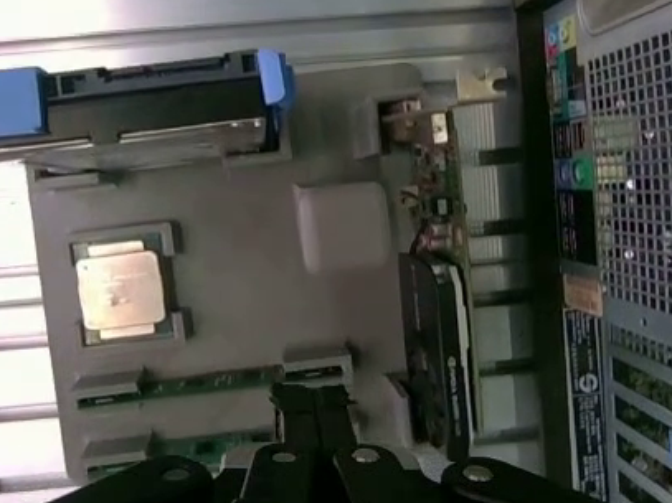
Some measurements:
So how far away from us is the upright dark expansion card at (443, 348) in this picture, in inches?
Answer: 11.5 in
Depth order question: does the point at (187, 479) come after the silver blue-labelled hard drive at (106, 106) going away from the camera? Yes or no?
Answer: no
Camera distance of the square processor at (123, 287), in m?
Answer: 0.331 m
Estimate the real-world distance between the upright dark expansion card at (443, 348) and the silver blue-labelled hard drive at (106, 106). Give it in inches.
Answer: 6.9 in
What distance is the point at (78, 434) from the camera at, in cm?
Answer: 35.0 cm
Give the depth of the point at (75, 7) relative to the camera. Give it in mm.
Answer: 334 mm
